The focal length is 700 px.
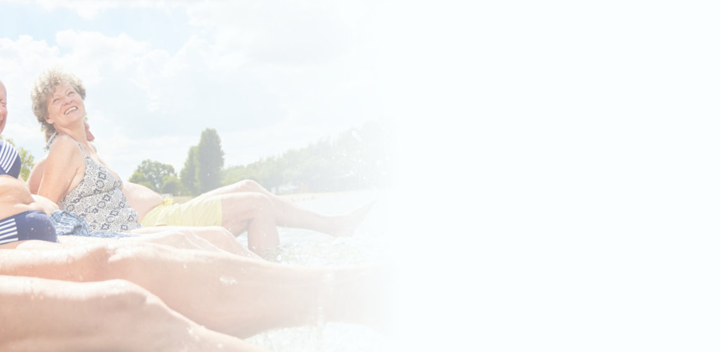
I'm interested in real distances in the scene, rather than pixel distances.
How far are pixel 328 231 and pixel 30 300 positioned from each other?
4965mm

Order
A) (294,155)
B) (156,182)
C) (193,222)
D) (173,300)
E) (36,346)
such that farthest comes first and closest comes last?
(156,182) → (294,155) → (193,222) → (173,300) → (36,346)

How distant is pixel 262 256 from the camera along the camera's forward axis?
5.94m

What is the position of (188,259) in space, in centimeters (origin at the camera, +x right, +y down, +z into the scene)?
(-68, 32, 272)

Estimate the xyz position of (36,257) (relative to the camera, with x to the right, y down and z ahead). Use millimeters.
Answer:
(-1188, 298, 2494)

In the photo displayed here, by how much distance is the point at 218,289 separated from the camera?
2699mm

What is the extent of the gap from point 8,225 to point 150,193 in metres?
3.62

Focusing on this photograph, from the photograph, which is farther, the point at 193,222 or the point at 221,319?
the point at 193,222

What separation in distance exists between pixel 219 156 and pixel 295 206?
55509 millimetres

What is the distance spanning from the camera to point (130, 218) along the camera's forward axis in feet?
16.1

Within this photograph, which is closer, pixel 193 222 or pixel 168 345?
pixel 168 345

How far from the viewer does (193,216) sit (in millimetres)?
5870

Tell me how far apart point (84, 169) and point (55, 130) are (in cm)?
44

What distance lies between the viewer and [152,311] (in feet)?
6.84

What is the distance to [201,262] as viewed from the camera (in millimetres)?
2726

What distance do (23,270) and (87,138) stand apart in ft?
9.50

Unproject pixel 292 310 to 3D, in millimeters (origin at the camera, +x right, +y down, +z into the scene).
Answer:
(-281, 519, 2758)

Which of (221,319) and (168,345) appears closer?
(168,345)

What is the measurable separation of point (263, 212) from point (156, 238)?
2547 mm

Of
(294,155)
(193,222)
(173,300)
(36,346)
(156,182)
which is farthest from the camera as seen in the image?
(156,182)

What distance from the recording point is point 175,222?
236 inches

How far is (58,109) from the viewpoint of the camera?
15.5 ft

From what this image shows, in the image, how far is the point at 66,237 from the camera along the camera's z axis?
353 centimetres
